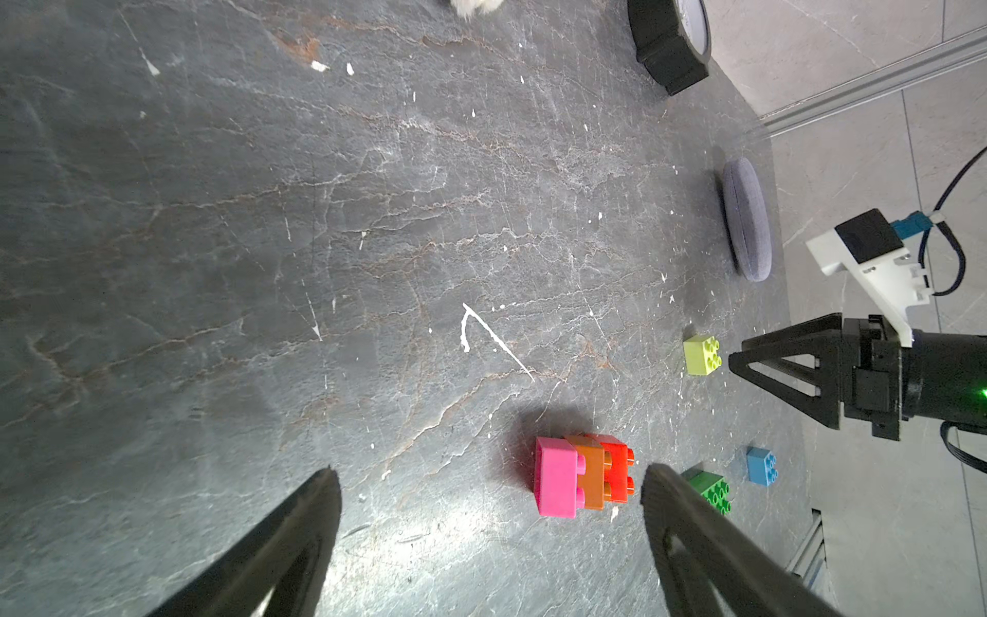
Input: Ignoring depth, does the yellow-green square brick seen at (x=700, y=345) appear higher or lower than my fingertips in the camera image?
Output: Higher
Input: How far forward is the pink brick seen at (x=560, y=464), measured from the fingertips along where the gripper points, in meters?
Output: About 0.065 m
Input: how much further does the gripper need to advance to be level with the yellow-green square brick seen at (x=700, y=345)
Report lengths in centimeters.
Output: About 22.6 cm
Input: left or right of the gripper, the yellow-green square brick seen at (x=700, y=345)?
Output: Right
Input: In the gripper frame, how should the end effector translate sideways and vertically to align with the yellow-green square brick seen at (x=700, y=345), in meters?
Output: 0.210 m right, then 0.111 m down
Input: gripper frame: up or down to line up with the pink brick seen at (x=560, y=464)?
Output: Down
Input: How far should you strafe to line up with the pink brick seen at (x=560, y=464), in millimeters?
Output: 37 mm right
